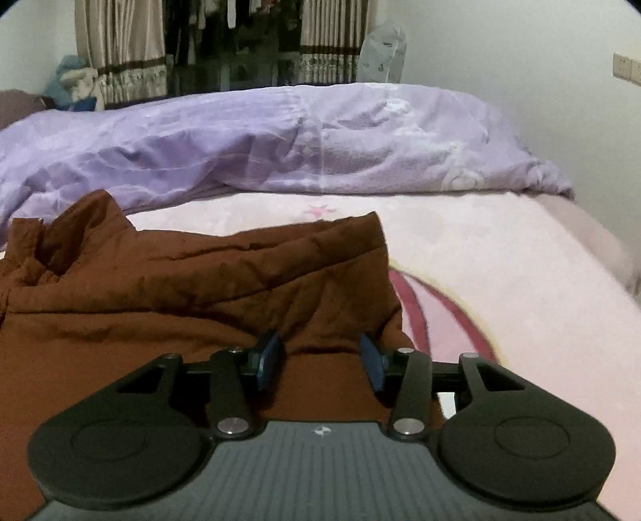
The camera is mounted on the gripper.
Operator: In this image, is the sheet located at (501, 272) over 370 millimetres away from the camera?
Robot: No
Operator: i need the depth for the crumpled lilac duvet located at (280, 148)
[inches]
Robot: Approximately 13.0 inches
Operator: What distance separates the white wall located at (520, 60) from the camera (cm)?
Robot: Approximately 84.0 centimetres
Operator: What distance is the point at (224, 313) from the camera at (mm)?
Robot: Approximately 144 millimetres
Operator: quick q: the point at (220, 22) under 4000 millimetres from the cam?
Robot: Yes
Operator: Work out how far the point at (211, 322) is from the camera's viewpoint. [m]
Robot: Approximately 0.145 metres
